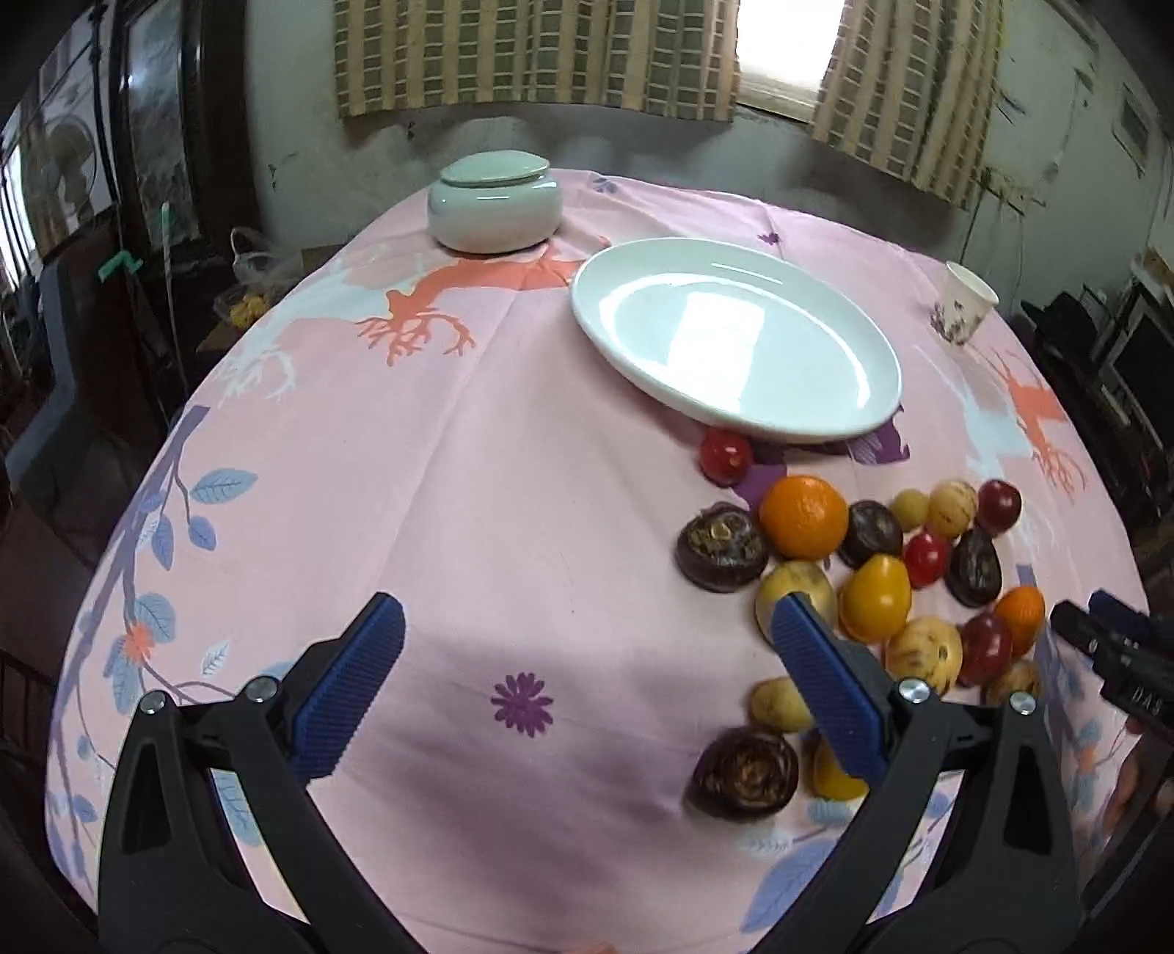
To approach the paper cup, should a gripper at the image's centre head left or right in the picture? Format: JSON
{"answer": "right"}
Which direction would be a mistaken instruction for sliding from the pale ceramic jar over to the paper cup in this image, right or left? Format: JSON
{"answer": "left"}
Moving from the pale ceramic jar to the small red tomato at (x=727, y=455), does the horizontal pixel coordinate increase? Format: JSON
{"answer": "yes"}
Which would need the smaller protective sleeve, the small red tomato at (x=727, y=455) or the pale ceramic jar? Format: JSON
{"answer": "the small red tomato"}
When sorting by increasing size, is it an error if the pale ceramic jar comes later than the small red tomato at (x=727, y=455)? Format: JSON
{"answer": "no"}
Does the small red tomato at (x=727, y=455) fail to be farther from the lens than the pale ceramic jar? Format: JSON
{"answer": "yes"}
